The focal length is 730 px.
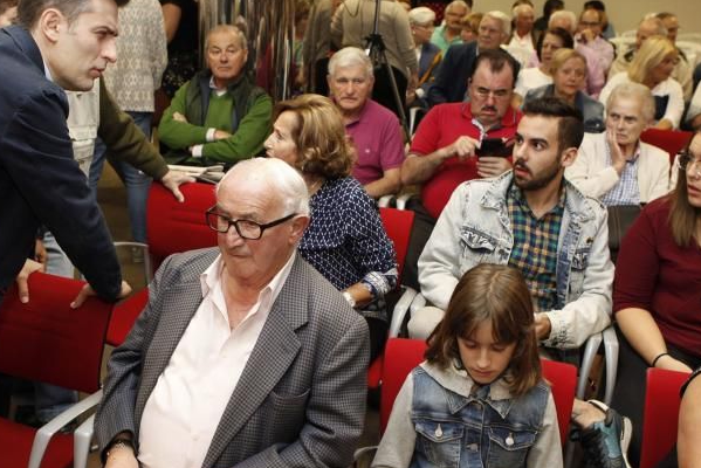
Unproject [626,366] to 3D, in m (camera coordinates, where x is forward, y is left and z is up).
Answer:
(2.38, -0.87, -0.42)

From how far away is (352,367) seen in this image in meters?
1.67

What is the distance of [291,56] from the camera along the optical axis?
402cm

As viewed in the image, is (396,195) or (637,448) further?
(396,195)

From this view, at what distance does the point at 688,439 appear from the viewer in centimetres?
159

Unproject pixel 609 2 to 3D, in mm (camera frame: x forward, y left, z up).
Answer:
(10406, -3606, 3238)

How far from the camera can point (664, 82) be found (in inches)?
181

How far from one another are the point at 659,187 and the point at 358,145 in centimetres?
129

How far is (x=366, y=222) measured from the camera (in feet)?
7.78

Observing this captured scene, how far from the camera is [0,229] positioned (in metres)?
1.59

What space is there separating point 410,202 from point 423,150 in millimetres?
247

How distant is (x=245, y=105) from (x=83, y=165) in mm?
1087

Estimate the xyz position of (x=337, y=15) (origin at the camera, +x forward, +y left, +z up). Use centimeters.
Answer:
(491, 9, 147)

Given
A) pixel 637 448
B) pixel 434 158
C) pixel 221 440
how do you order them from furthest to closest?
pixel 434 158 → pixel 637 448 → pixel 221 440

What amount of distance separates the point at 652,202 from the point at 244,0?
7.41 ft

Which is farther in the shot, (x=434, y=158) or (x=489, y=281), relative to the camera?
(x=434, y=158)

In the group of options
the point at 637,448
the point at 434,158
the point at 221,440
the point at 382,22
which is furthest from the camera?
the point at 382,22

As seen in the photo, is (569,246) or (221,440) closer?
(221,440)

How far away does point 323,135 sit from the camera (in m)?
2.37

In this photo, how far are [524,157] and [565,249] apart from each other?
0.32 metres

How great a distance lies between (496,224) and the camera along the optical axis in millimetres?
2407

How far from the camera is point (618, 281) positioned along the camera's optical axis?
2437 millimetres

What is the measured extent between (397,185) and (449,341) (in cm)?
167
